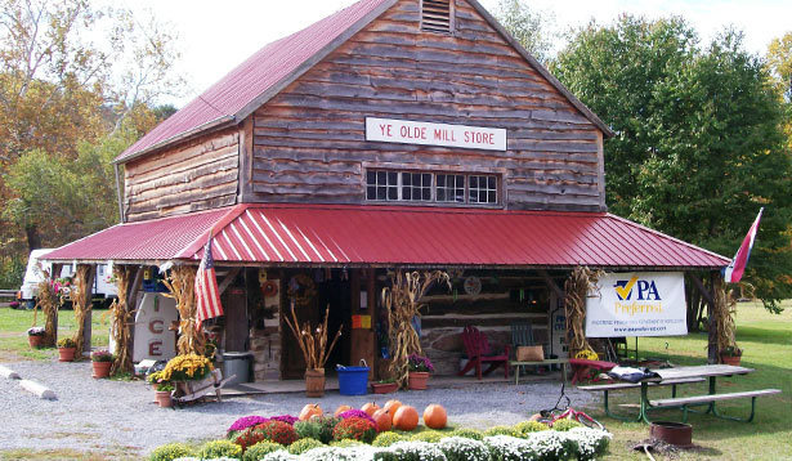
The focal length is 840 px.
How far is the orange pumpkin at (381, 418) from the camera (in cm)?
1007.0
